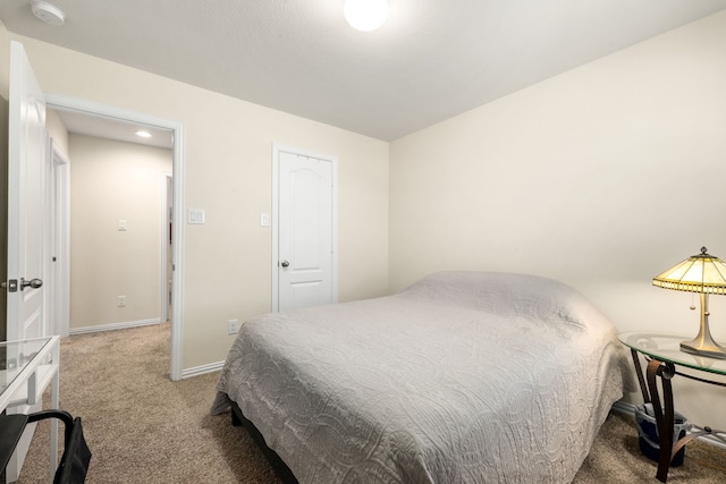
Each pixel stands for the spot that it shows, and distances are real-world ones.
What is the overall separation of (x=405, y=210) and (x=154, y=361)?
2.91m

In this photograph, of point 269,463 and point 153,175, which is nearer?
point 269,463

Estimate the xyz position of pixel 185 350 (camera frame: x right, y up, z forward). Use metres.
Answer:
(-1.44, -0.88, 2.47)

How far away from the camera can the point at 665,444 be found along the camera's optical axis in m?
1.40

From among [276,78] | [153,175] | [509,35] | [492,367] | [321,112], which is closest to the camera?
[492,367]

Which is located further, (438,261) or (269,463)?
(438,261)

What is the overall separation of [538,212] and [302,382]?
2168mm

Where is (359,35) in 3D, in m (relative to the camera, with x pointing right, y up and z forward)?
(-0.02, 1.26, 1.86)

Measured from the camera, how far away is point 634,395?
1945mm

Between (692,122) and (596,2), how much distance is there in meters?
0.89

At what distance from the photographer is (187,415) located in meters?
1.93

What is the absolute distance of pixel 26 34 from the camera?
189 centimetres

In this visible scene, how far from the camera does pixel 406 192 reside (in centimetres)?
355

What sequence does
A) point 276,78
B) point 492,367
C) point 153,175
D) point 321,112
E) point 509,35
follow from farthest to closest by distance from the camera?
point 153,175, point 321,112, point 276,78, point 509,35, point 492,367

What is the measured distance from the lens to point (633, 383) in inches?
73.6

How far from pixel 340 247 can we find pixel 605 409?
2.49 metres

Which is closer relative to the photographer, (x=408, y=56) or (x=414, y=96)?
(x=408, y=56)

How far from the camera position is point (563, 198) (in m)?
2.27

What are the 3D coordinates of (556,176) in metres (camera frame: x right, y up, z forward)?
(1.46, 0.50, 2.30)

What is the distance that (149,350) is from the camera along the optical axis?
3.04m

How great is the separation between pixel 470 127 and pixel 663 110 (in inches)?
52.9

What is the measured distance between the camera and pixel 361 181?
357 cm

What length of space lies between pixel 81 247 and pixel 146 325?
120 cm
